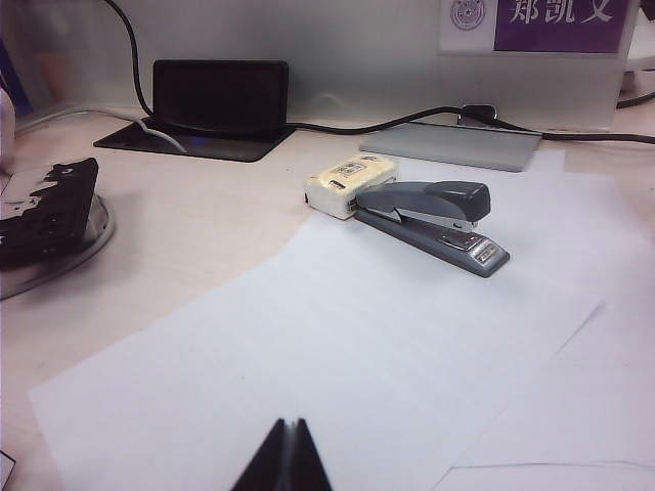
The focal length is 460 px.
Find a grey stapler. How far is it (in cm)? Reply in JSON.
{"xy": [433, 217], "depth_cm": 35.7}
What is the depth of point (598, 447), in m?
0.225
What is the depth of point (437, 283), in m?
0.336
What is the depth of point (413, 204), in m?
0.366
